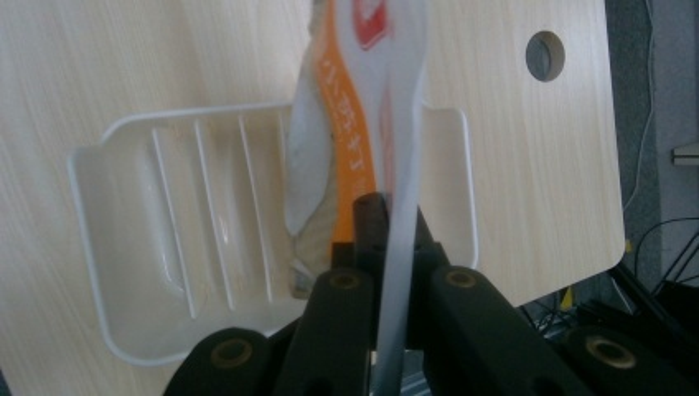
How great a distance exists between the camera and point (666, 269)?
48.00 inches

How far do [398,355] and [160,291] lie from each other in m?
0.270

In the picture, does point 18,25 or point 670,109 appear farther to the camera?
point 670,109

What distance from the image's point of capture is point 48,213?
25.7 centimetres

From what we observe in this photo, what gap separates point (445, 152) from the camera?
10.25 inches

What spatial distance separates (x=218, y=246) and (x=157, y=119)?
0.360 feet

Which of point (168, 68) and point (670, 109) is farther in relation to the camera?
point (670, 109)

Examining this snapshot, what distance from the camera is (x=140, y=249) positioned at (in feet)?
0.905

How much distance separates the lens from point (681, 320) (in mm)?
877

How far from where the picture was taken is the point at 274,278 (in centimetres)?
30.7

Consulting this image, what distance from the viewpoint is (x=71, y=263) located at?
264 mm

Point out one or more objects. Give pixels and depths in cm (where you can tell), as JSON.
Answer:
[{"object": "pouch", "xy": [355, 141]}, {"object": "tray", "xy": [155, 248], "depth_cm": 27.9}]

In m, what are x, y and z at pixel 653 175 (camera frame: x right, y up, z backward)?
(0.998, 0.072, -1.163)

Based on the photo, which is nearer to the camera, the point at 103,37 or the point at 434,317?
the point at 434,317

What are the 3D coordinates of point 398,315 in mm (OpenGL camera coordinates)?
(10, -24, -73)

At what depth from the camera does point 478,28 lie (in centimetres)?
33.9

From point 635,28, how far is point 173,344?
4.692ft

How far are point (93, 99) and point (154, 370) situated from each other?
8.44 inches
